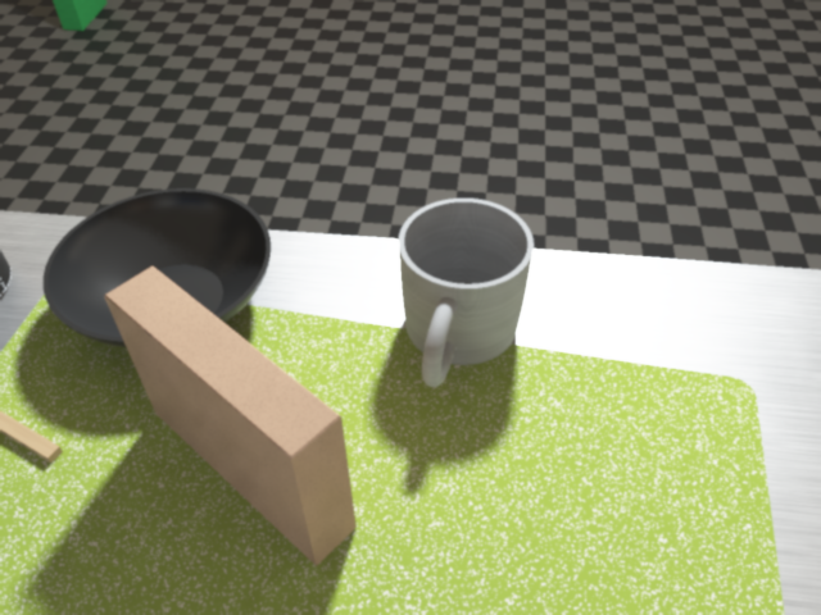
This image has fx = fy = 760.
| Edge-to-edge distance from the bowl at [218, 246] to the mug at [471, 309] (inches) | 3.1 inches |
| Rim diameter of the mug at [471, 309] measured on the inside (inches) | 2.7 inches |
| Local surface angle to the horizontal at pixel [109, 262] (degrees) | 41 degrees |
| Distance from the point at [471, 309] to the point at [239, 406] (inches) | 5.8 inches |
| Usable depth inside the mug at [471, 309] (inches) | 2.5 inches |
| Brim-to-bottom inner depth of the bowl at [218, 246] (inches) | 1.4 inches |
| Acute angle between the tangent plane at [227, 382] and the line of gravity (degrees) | 90 degrees |
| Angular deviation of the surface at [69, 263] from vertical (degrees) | 33 degrees |
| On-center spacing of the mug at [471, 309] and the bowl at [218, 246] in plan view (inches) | 7.2 inches |
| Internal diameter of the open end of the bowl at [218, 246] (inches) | 5.0 inches |
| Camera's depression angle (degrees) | 47 degrees |
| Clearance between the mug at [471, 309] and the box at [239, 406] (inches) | 2.8 inches |
